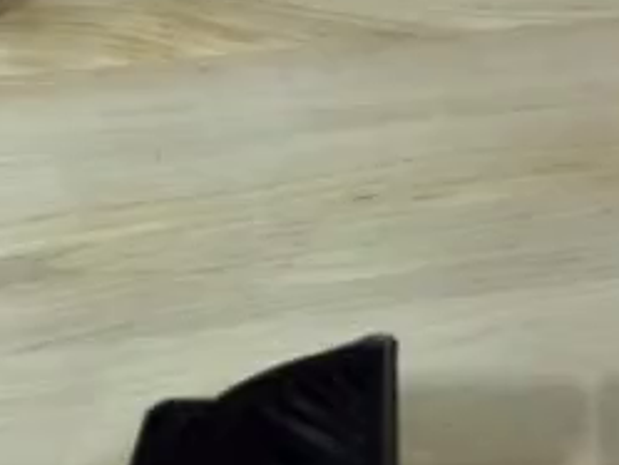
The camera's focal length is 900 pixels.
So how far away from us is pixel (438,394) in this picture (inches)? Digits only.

16.7

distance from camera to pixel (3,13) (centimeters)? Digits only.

49.2

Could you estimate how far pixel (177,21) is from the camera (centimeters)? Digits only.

48.7

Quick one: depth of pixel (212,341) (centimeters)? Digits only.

43.6

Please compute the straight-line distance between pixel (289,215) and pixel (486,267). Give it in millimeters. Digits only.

100

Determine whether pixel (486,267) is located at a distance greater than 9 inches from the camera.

Yes.

